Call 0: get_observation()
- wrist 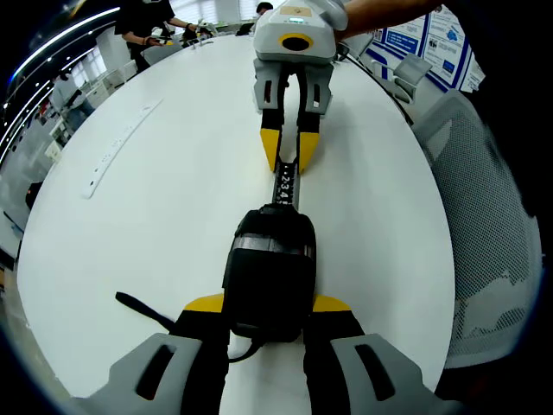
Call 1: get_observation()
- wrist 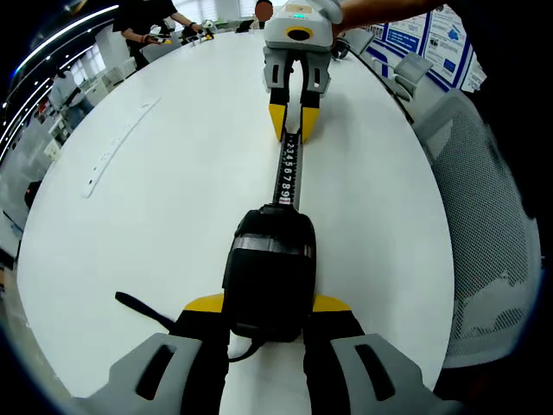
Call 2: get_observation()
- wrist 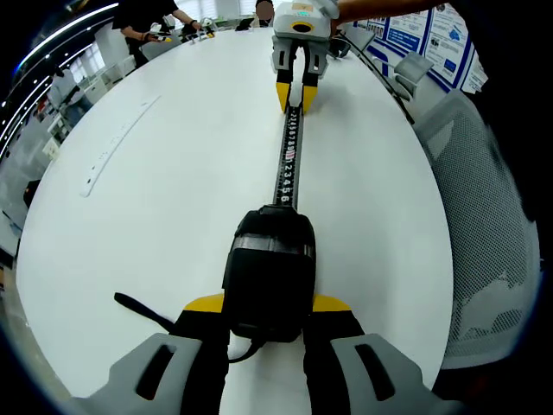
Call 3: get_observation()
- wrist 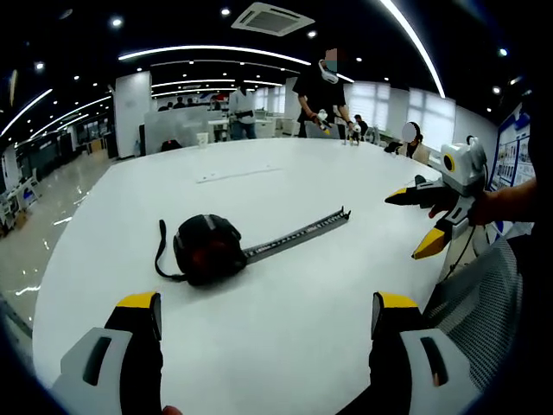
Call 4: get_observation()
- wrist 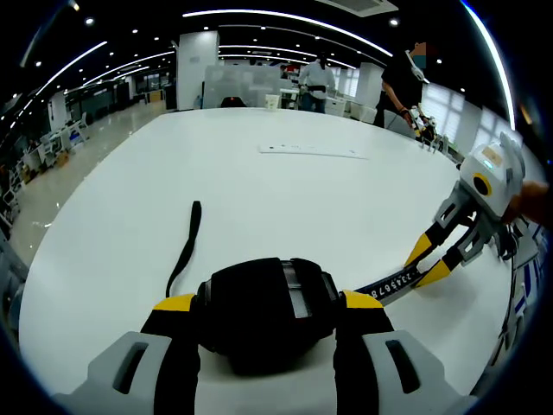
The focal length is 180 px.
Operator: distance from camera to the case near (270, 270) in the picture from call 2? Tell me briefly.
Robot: 7.9 cm from the camera.
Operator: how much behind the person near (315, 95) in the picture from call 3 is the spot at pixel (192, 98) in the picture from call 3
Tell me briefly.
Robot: 359.9 cm, approximately.
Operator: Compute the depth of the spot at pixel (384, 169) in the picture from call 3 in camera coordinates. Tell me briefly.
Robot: 82.0 cm from the camera.
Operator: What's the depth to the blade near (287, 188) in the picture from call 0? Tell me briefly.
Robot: Roughly 19.2 cm from the viewpoint.
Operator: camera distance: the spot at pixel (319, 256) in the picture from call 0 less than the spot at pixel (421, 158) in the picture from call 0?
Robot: yes
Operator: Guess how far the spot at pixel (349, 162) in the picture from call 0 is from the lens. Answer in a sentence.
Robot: The spot at pixel (349, 162) in the picture from call 0 sits about 22.5 cm away.
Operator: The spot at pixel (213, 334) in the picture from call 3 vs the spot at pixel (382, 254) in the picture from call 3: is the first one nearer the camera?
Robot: yes
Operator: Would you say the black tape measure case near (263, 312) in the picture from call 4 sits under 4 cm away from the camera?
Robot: no
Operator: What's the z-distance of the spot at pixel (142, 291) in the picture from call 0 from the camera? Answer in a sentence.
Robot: Its depth is about 14.8 cm.
